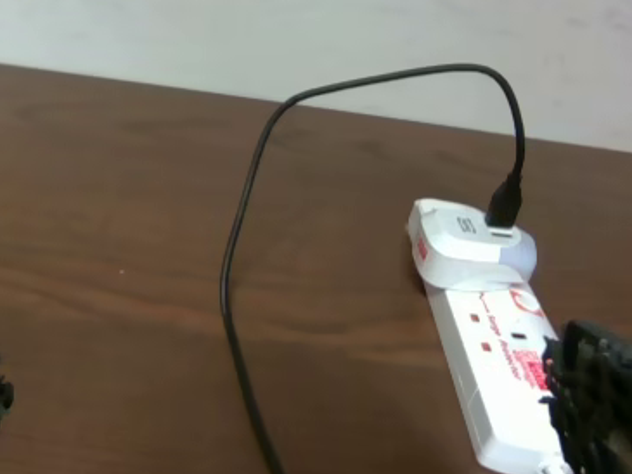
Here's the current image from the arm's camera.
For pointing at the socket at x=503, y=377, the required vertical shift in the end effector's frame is down.
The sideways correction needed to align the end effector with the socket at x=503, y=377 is 13 cm right.
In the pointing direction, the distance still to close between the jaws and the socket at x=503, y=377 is 15 cm.
